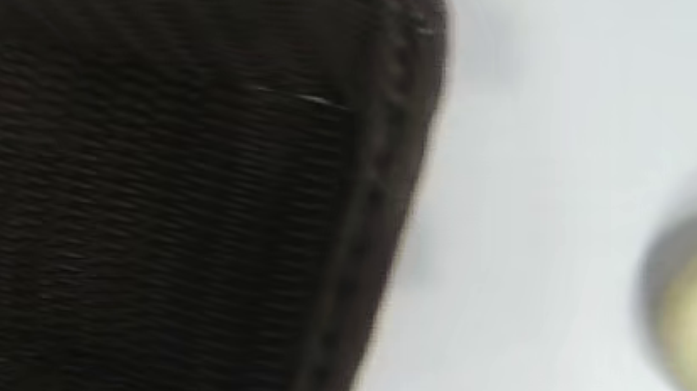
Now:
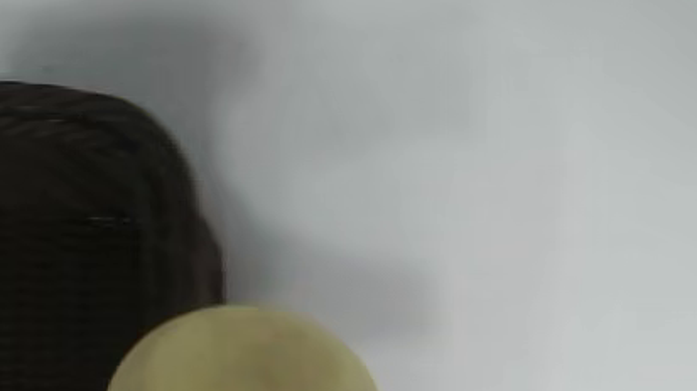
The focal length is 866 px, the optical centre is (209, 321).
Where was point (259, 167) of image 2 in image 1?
hidden
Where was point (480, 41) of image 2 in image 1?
out of view
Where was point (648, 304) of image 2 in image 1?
out of view
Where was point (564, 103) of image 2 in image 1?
out of view
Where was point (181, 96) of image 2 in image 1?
out of view
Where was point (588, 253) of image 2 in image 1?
out of view
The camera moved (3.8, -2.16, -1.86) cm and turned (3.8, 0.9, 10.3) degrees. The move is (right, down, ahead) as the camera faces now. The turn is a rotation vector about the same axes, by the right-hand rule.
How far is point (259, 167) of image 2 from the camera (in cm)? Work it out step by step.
Match in image 1: hidden, so can't triangulate
Depth by eye ≈ 31.5 cm
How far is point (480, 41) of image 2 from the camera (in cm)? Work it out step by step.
Match in image 1: out of view, so can't triangulate
Depth by eye ≈ 28.6 cm
